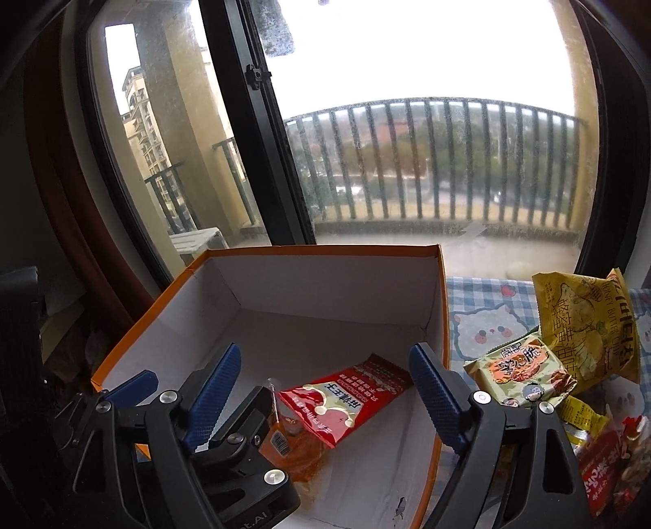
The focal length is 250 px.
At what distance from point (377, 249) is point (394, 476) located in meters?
0.204

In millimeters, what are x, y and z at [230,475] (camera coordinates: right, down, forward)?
(-31, 66, 60)

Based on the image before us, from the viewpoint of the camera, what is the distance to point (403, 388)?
203 millimetres

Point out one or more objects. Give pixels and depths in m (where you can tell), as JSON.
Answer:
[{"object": "pouch", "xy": [293, 444], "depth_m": 0.168}, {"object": "red packet", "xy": [602, 480]}, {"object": "blue checked cloth", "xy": [488, 309], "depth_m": 0.267}, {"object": "green-yellow packet", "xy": [521, 374], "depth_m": 0.152}, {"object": "yellow chip bag", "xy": [586, 326]}]

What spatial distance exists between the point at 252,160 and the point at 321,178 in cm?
15.6

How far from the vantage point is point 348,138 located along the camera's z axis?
446 mm

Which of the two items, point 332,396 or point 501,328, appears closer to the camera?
point 332,396

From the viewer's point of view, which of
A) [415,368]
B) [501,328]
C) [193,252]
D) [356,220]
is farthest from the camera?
[193,252]

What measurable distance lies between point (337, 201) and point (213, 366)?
0.512 meters

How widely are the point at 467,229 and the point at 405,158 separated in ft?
0.679

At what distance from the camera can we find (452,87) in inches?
12.00

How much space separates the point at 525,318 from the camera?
0.776ft

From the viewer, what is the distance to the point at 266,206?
20.56 inches

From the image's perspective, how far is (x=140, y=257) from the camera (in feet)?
3.070

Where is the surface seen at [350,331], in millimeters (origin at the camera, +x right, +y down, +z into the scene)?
(31, 62, 291)

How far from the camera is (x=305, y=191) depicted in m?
0.557

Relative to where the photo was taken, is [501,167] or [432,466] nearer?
[432,466]

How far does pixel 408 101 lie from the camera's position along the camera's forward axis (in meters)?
0.356
